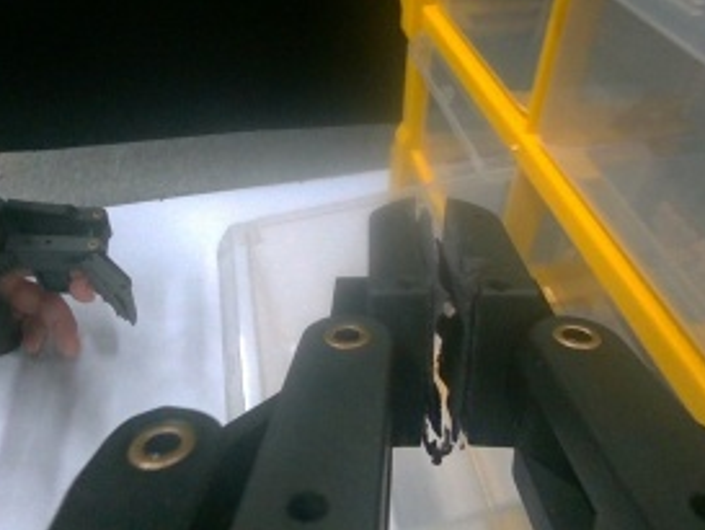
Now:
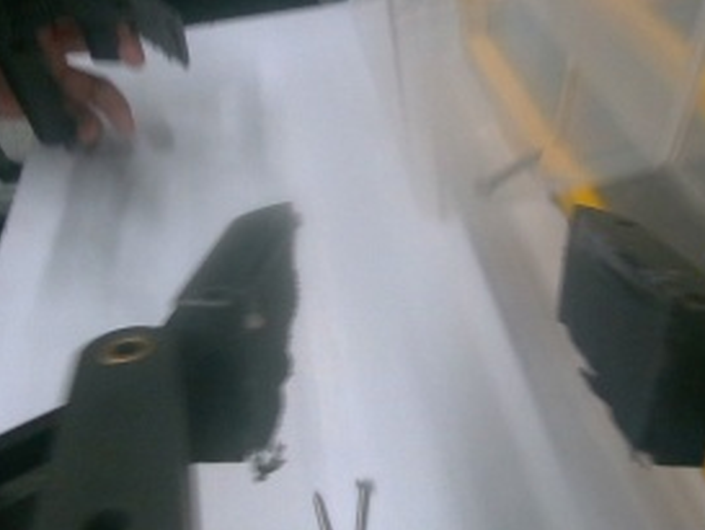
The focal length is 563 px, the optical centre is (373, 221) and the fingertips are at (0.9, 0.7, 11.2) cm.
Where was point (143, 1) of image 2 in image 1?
[94, 260]
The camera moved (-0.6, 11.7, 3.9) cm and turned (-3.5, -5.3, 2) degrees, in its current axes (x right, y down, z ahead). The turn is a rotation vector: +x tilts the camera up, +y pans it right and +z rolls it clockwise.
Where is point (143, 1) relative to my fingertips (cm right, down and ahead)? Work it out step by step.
Match in image 1: (94, 260)
Lens distortion: small
With the camera's turn undone = (94, 260) rotated by (3.5, 5.3, -2) degrees = (158, 233)
Parallax in y = 233 − 1 = 232 px
Pixels from centre = 233 − 221 = 12 px
Depth = (focal length × move down − pixels from centre × move ahead) / parallax = (563 × 11.7 − 12 × 3.9) / 232 = (6587.1 − 46.8) / 232 = 6540.3 / 232 = 28.2 cm
Right of the camera = (x − centre x) × depth / focal length = (143 − 373) × 28.2 / 563 = -11.5 cm
Down from the camera = (y − centre y) × depth / focal length = (1 − 221) × 28.2 / 563 = -11.0 cm
Offset = (right, down, depth) − fingertips = (-11.5, -11.0, 28.2) − (0.9, 0.7, 11.2) = (-12.4, -11.7, 17.0) cm
Would closing now pinch that exact spot? no
